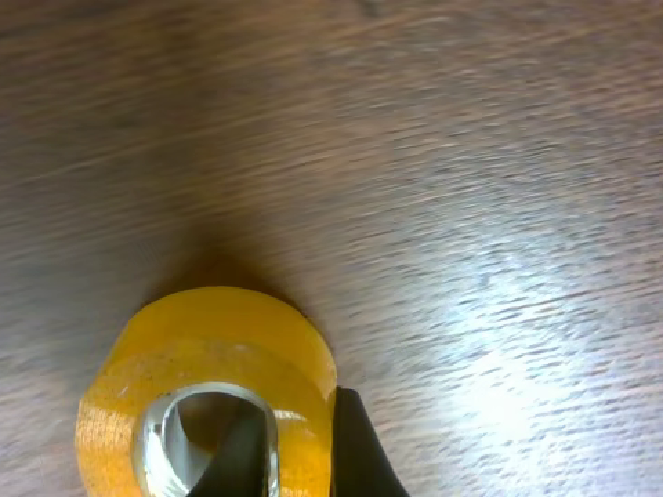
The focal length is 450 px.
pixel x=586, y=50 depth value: 79 millimetres
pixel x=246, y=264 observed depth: 88 millimetres
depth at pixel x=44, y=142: 74 millimetres
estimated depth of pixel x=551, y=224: 92 millimetres
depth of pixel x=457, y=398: 108 millimetres
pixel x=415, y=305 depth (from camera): 96 millimetres
